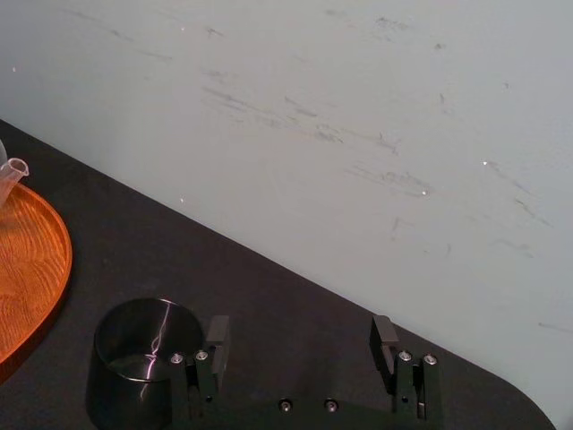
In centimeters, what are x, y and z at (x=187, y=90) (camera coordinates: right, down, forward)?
(-11.9, -15.4, 41.3)

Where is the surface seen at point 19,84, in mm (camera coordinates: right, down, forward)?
(-371, -187, 481)

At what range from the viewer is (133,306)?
235 mm

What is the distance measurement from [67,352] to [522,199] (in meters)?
0.420

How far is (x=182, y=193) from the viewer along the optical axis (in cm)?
46.4

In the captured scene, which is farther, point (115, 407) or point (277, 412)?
point (115, 407)

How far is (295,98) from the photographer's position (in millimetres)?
382

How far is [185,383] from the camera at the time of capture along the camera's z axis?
145mm

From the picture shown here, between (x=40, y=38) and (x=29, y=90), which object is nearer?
(x=40, y=38)

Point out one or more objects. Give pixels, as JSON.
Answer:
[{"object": "dark glass", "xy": [135, 359]}]

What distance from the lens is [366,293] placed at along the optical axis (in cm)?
43.5

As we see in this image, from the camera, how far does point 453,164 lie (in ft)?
1.176

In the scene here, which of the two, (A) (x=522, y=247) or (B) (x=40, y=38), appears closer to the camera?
(A) (x=522, y=247)

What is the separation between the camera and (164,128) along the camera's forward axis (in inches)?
17.27

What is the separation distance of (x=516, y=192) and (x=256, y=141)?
10.99 inches

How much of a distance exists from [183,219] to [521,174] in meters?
0.378

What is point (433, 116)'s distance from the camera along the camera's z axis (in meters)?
0.349

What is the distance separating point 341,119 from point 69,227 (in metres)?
0.305
